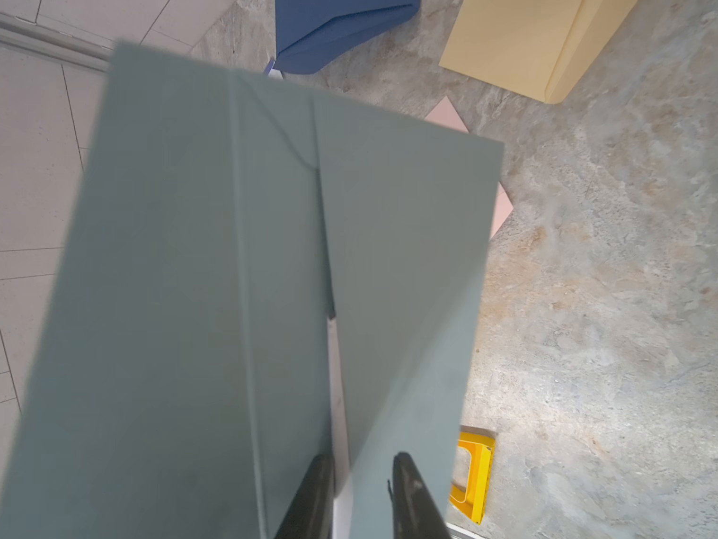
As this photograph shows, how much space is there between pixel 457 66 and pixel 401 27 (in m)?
0.083

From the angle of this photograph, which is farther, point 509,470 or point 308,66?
point 308,66

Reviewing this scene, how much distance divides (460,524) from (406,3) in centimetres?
55.8

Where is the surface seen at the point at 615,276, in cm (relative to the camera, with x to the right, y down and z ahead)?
(21.4, 0.6, 26.4)

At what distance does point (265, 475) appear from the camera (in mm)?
90

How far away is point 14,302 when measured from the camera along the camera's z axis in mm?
471

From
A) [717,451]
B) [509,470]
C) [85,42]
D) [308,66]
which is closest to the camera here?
[717,451]

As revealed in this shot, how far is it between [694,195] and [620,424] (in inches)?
7.17

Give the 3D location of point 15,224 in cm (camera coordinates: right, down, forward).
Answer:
(-51.5, -6.3, 48.1)

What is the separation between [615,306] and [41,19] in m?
0.805

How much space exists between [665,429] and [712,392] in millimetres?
43

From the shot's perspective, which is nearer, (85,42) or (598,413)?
(598,413)

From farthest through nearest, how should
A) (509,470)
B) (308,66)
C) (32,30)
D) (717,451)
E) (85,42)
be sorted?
(85,42) → (32,30) → (308,66) → (509,470) → (717,451)

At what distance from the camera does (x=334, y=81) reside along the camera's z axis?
16.30 inches

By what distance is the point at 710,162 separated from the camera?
0.226 metres

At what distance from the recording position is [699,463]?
0.245 m

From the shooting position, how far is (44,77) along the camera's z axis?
20.42 inches

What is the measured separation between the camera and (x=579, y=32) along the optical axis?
0.261m

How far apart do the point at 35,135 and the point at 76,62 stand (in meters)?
0.133

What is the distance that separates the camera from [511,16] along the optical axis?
0.943ft

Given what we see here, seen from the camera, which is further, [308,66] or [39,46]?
[39,46]

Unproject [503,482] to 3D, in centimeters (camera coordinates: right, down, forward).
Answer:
(16.1, 22.2, 34.2)

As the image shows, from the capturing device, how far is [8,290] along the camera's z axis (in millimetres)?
467
